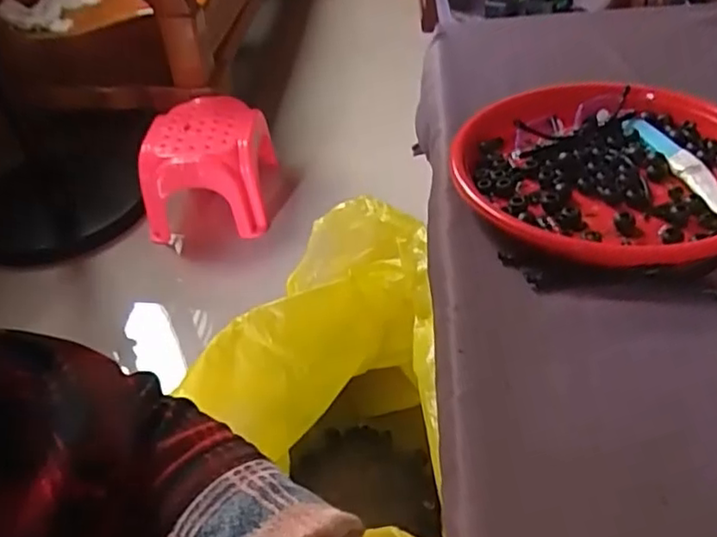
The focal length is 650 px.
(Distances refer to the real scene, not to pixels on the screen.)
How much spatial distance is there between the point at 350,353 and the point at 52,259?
0.944 metres

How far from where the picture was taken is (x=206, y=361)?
60.7 cm

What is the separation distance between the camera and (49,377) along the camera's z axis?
0.935ft

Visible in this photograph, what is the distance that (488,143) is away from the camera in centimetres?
60.1

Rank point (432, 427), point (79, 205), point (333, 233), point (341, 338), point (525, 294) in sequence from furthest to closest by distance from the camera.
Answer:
1. point (79, 205)
2. point (333, 233)
3. point (341, 338)
4. point (432, 427)
5. point (525, 294)

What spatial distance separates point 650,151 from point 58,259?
47.03 inches

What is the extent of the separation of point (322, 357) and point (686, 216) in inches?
13.56

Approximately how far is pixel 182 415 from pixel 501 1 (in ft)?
5.241

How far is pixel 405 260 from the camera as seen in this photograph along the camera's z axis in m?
0.643

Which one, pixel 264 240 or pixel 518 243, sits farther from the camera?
pixel 264 240

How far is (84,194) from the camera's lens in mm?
1330

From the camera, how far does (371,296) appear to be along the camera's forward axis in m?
0.641

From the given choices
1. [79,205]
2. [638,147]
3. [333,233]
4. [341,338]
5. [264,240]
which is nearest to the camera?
[638,147]

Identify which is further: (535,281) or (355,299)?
(355,299)

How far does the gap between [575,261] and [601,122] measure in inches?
8.42

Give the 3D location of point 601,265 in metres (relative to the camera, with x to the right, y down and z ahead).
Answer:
(0.176, -0.003, 0.470)

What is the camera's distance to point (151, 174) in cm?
135.6

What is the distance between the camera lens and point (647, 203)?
1.681ft

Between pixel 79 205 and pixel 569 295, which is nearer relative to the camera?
pixel 569 295

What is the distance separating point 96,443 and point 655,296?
0.363 meters

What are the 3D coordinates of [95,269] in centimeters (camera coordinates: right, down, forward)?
(-62.9, 0.2, 157.3)

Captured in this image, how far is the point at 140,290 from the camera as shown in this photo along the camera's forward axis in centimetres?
168.4

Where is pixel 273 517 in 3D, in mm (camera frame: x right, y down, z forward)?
(-36, 105, 278)
